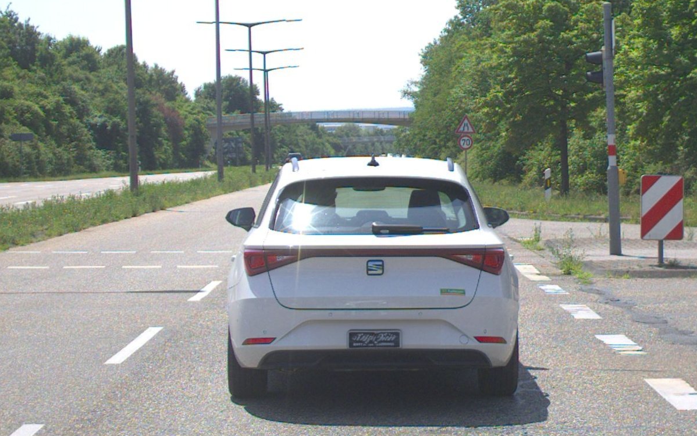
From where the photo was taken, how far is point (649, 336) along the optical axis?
52.0 feet

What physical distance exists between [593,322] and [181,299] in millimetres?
4821

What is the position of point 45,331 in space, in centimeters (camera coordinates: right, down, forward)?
(-251, 93, 1668)

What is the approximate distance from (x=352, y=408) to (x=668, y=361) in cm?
338

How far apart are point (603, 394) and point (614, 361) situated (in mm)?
1842

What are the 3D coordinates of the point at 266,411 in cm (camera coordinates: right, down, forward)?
(-46, 109, 1133)

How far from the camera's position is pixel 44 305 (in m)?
19.4

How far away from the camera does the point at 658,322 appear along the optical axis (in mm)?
17081

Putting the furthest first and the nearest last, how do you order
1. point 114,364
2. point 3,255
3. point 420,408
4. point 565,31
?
point 565,31, point 3,255, point 114,364, point 420,408

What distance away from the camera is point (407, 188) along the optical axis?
11154 mm

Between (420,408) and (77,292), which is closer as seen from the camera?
(420,408)

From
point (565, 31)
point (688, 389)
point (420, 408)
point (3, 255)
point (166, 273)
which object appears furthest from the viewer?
point (565, 31)

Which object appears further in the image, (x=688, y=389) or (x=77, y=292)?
(x=77, y=292)

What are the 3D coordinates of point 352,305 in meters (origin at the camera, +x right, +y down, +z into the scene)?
(0.02, 0.47, 10.74)

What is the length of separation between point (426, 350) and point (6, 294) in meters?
10.8

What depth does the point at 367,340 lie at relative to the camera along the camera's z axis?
10.8 m

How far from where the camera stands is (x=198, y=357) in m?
14.5

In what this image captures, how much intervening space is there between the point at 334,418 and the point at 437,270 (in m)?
1.07

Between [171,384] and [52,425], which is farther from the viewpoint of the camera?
[171,384]

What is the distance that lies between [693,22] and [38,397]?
3982 centimetres

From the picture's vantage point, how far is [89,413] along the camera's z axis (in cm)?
1150

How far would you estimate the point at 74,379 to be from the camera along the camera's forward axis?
13151 mm

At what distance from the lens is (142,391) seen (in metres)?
12.5
